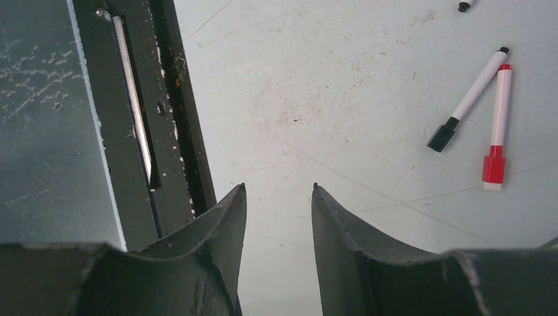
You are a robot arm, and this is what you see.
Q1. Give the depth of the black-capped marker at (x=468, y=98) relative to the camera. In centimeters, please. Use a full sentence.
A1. Along the camera's viewing axis, the black-capped marker at (x=468, y=98) is 25.5 cm out.

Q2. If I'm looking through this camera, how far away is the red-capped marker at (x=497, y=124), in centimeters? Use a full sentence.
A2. Measured from the camera, the red-capped marker at (x=497, y=124) is 25.0 cm away.

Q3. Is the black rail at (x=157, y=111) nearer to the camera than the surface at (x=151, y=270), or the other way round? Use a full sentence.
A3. Of the surface at (x=151, y=270) and the black rail at (x=157, y=111), the camera is closer to the surface at (x=151, y=270).

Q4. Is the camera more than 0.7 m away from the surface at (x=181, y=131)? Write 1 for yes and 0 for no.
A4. 0

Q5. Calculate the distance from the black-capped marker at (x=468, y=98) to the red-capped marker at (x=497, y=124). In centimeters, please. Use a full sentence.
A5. The estimated distance from the red-capped marker at (x=497, y=124) to the black-capped marker at (x=468, y=98) is 3.4 cm.

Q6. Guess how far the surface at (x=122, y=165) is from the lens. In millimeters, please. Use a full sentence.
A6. Looking through the camera, the surface at (x=122, y=165) is about 382 mm away.

